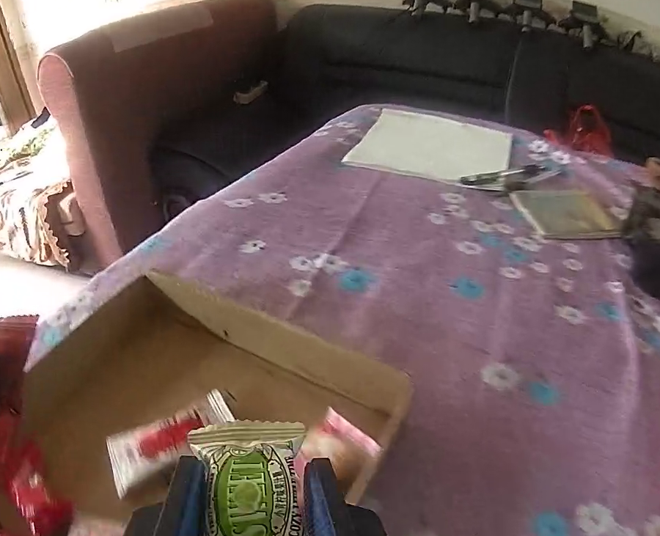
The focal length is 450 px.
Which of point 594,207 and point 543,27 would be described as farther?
point 543,27

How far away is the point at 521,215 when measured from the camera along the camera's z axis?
441 mm

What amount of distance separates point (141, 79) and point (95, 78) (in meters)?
0.163

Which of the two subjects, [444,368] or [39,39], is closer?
[444,368]

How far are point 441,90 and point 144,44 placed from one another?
0.917 meters

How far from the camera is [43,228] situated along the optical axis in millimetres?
1452

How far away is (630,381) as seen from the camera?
26.2 centimetres

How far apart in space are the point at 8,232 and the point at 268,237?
72.69 inches

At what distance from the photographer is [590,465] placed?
0.722 ft

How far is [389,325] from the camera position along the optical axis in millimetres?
311

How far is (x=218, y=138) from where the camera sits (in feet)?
4.317

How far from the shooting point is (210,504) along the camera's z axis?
9.8 centimetres

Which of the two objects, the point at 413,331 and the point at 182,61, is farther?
the point at 182,61

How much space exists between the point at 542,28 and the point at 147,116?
1.303 meters

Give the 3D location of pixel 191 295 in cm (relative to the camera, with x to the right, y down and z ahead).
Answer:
(-9.2, 1.7, 29.1)

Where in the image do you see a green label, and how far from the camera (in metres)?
(250, 509), 0.097 metres

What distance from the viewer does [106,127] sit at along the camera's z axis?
3.826ft

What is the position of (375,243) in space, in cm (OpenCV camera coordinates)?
(4.0, -2.2, 39.1)
